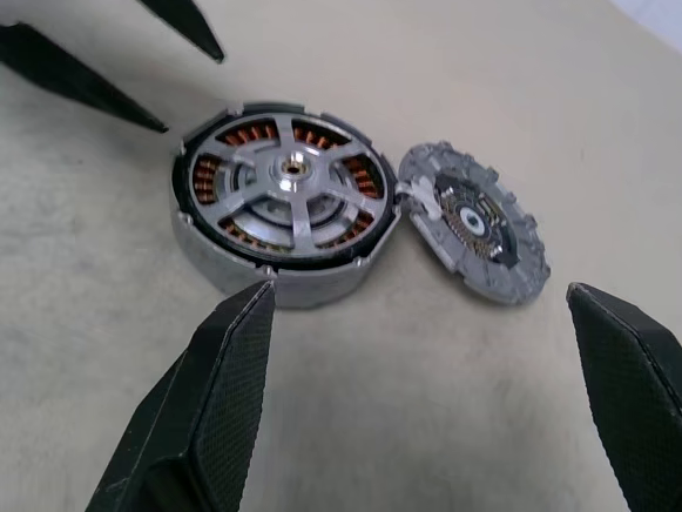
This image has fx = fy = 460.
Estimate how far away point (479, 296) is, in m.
0.199
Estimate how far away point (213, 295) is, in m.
0.165
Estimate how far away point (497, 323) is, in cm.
19.2
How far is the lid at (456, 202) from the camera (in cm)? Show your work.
True span ≈ 8.7 cm
Endpoints: (412, 148), (534, 297)
Apparent span = √((534 − 412)² + (297 − 148)²) = 193 px
Distance from the camera = focal length × true span / apparent span = 460 × 8.7 / 193 = 20.7 cm
